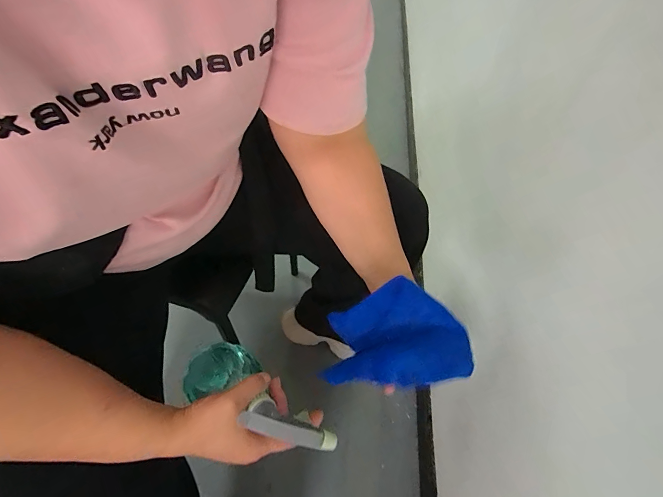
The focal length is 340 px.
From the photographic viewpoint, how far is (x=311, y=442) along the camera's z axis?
0.995 ft

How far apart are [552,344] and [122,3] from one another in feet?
1.825

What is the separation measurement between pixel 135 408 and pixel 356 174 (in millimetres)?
303

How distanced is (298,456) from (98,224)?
2.168ft

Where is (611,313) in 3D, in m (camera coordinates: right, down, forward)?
(0.315, 0.073, 0.384)

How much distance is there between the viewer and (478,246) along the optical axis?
0.582 m

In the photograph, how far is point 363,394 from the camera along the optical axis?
81.2cm

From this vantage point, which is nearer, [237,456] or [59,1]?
[59,1]

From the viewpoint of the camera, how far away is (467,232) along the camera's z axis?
615 mm

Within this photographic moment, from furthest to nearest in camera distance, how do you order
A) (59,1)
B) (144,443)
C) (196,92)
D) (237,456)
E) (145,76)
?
(237,456), (144,443), (196,92), (145,76), (59,1)

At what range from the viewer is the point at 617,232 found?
14.49 inches

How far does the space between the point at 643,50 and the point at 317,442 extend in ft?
1.590

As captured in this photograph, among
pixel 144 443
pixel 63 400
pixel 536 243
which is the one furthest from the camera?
pixel 536 243

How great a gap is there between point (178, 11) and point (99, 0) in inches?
1.46

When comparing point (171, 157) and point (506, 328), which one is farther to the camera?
point (506, 328)

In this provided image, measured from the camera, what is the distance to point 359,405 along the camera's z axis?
2.631 feet

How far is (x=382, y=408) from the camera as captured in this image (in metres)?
0.798

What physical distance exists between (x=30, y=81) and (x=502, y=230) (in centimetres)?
55.9

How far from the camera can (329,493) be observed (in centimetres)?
69.9

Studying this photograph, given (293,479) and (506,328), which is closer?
(506,328)

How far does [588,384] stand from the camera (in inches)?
16.44

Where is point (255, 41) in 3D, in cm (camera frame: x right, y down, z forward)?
(-5.0, -13.6, 22.5)

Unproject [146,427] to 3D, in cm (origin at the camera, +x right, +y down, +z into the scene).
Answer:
(-15.4, 14.9, 28.4)
